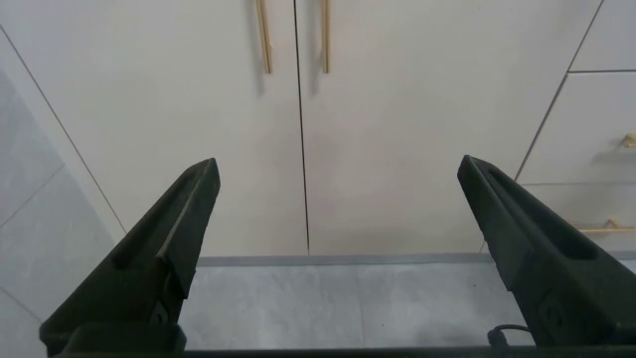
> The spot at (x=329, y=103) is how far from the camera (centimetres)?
Approximately 51.4 centimetres
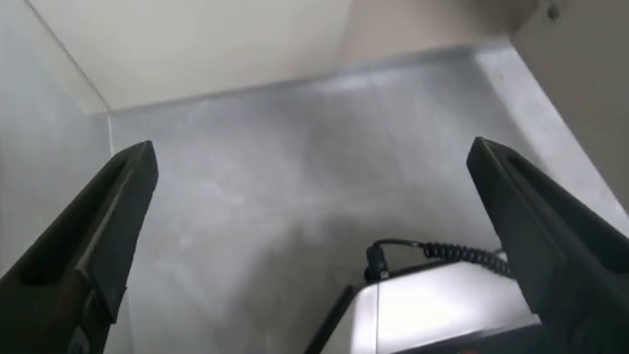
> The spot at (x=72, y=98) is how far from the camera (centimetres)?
Approximately 62.7 centimetres
